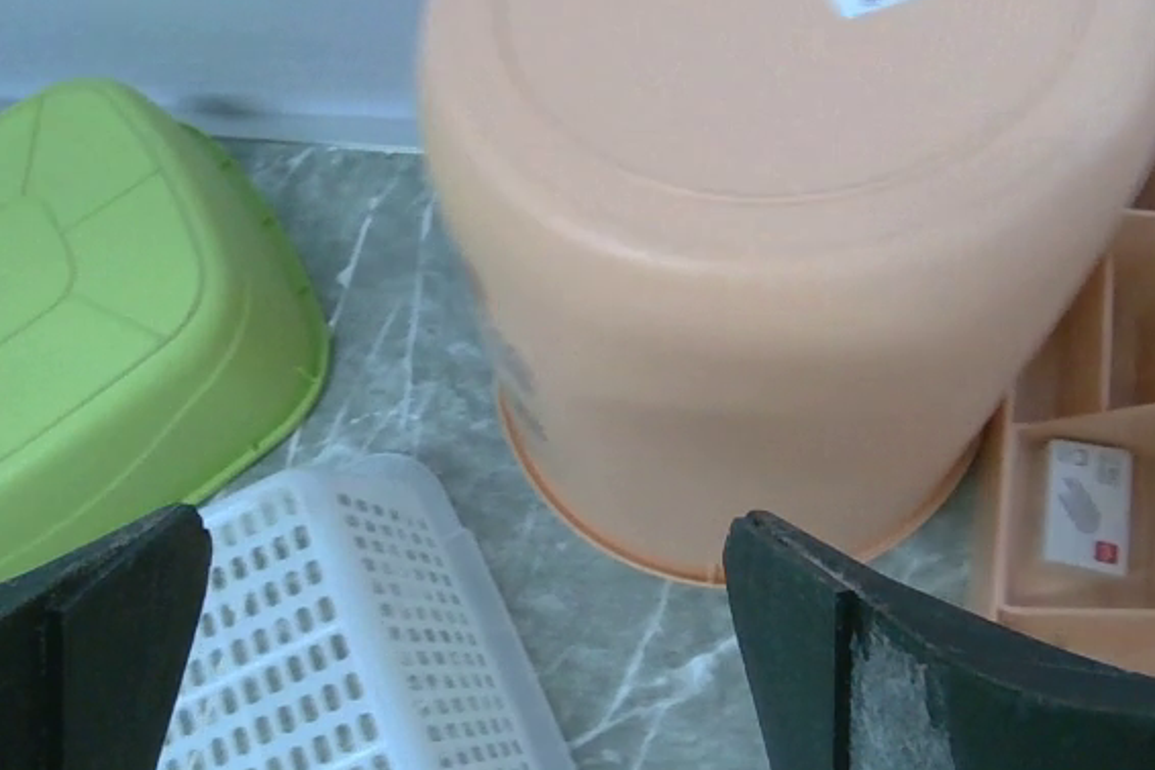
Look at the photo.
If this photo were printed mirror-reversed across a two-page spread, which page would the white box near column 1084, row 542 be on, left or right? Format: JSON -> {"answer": "left"}
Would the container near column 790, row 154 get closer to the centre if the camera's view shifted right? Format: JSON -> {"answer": "yes"}
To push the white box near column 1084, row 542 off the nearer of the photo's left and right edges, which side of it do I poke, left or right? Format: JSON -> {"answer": "left"}
